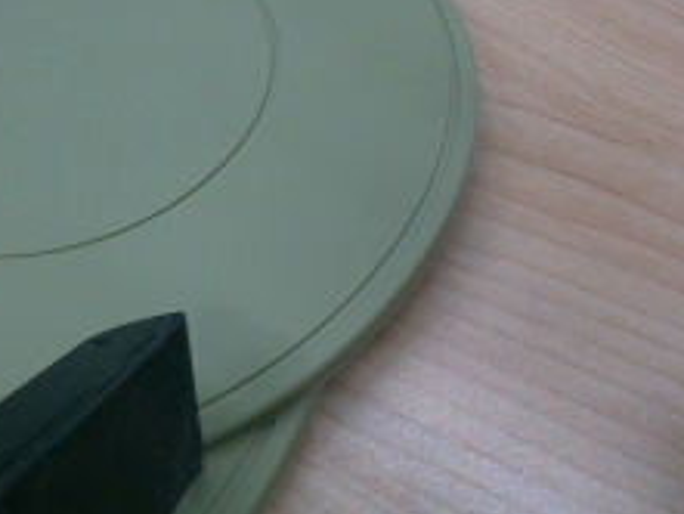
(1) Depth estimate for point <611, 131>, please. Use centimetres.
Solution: 14.1 centimetres
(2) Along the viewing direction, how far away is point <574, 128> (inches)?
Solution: 5.6 inches
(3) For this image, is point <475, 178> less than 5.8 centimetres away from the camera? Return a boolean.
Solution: False
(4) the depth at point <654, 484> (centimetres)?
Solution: 10.4 centimetres
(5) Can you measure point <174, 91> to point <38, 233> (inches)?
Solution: 1.4 inches
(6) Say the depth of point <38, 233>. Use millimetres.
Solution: 111 millimetres
